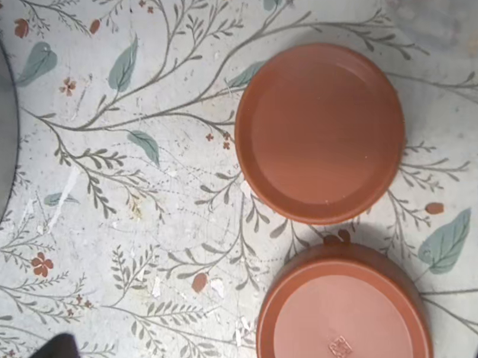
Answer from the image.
lens-to-lid at (320, 121) distance	7.6 inches
required jaw opening for the lid at (320, 121)	3.2 inches
